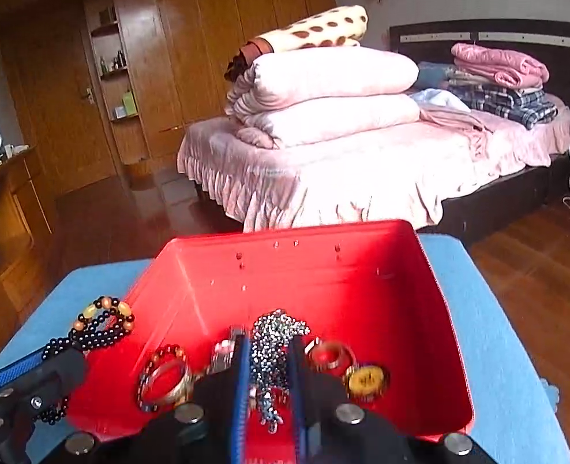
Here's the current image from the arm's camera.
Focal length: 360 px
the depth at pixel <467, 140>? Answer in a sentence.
Measured from the camera, pixel <467, 140> is 113 centimeters away.
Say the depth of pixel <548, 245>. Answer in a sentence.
The camera is separated from pixel <548, 245> by 120 centimeters.
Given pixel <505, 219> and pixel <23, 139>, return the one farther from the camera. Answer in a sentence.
Between pixel <505, 219> and pixel <23, 139>, the one lying at greater depth is pixel <23, 139>.
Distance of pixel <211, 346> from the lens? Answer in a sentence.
From the lens, pixel <211, 346> is about 31 centimeters away.
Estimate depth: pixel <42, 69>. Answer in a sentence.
The depth of pixel <42, 69> is 281 centimeters.
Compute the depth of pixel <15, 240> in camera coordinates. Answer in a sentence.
The z-distance from the camera to pixel <15, 240> is 148 centimeters.
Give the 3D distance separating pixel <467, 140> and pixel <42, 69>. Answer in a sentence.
Going straight from pixel <467, 140> to pixel <42, 69> covers 387 centimeters.
